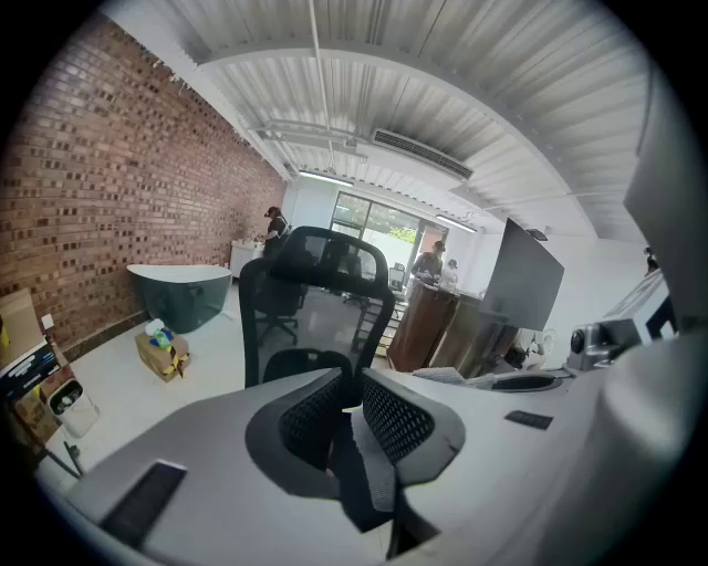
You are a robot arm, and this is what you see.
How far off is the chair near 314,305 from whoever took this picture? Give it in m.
0.47
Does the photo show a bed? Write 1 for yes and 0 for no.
0
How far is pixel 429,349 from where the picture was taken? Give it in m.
1.35
